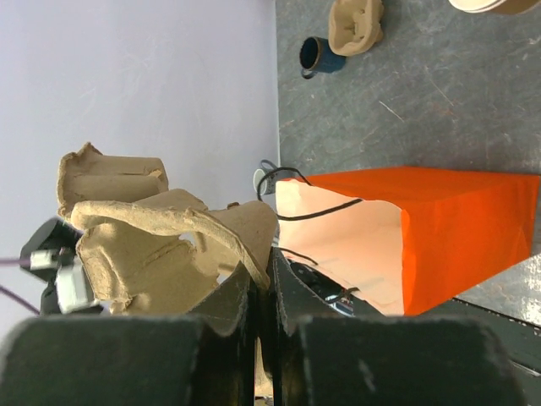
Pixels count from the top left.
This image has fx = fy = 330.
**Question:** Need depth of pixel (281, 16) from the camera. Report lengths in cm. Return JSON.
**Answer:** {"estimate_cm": 85.4}

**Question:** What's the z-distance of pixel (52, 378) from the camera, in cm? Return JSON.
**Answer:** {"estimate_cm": 3.0}

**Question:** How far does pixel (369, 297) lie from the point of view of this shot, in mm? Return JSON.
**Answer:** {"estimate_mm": 342}

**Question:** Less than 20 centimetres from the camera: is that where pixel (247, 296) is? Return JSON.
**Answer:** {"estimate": true}

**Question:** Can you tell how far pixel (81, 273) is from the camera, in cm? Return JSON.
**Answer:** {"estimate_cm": 34.6}

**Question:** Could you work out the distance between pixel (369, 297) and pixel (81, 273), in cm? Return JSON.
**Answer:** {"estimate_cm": 30.3}

